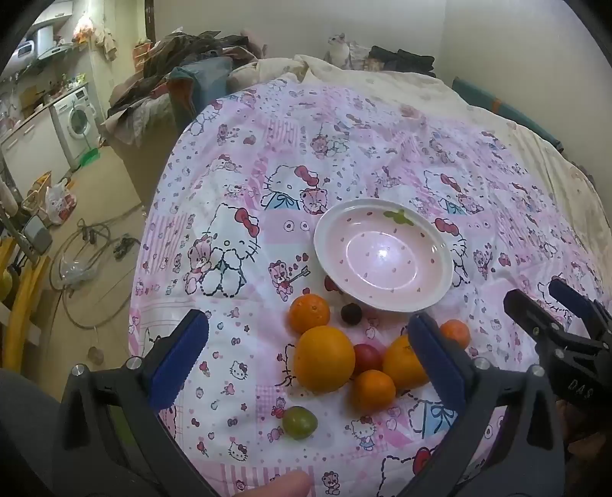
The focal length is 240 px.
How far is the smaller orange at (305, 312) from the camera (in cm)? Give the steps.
Physical size ≈ 4.5 cm
Opposite edges: (287, 319), (328, 304)
Size in the image = √((328 - 287)² + (319 - 304)²) = 44 px
Distance = focal length × physical size / size in the image = 240 × 4.5 / 44 = 24.5 cm
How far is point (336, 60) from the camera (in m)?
1.052
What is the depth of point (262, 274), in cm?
26.5
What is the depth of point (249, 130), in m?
0.466
